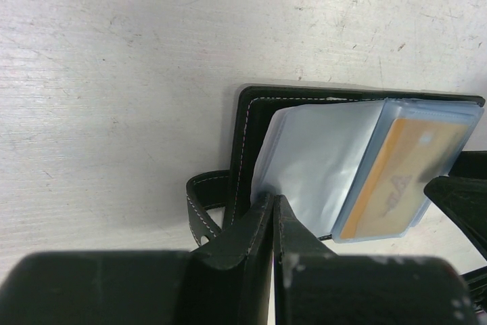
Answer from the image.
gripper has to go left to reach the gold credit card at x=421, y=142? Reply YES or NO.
NO
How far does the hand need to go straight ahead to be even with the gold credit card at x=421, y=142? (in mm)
31mm forward.
